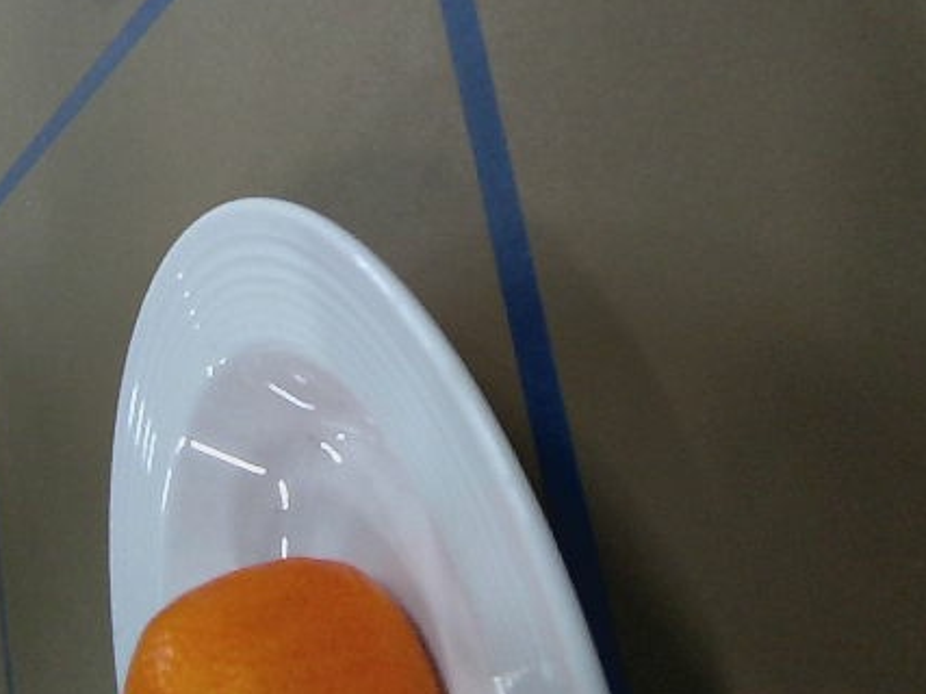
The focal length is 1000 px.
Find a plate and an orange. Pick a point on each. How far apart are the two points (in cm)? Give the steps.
Plate: pixel (300, 417), depth ≈ 22.3 cm
Orange: pixel (283, 656), depth ≈ 17.8 cm
Offset across the image ≈ 3.5 cm
Depth offset = 22.3 - 17.8 = 4.5 cm
Straight-line distance = sqrt(offset across the image^2 + depth offset^2) = sqrt(3.5^2 + 4.5^2) = 5.7 cm
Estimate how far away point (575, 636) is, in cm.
13.0
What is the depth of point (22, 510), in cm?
46.8
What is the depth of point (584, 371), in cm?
18.6
